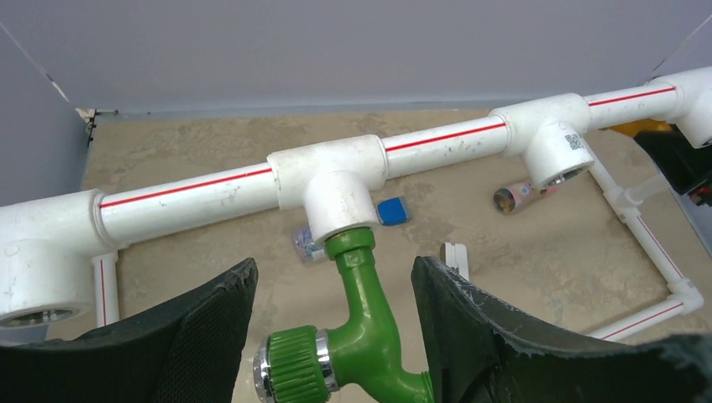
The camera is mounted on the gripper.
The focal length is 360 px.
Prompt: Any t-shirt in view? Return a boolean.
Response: False

Prompt: Can the camera see the green faucet right now? Return a boolean.
Response: True

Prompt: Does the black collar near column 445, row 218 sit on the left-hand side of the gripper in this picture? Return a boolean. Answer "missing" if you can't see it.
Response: missing

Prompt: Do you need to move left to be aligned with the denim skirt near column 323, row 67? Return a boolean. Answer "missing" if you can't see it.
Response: missing

